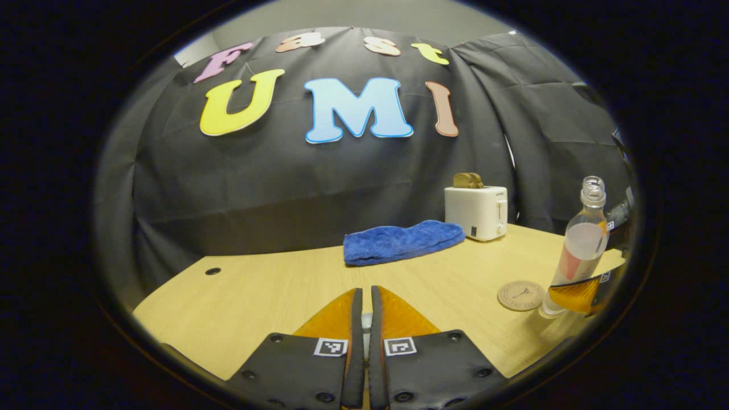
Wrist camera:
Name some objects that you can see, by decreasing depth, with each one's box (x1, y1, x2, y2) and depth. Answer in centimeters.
1. blue letter M: [304, 78, 413, 144], 55.6 cm
2. blue towel: [343, 220, 465, 266], 50.7 cm
3. white toaster: [444, 186, 508, 241], 42.9 cm

